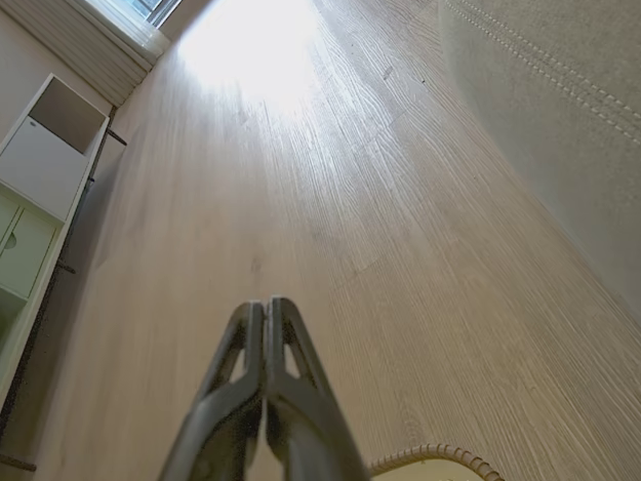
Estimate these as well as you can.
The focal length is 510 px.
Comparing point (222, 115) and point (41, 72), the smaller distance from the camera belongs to point (222, 115).
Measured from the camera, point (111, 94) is 3.41 m away.
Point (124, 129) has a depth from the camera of 2.93 m.
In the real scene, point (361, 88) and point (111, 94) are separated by 2.82 m, point to point.
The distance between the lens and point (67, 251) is 2.27 m.
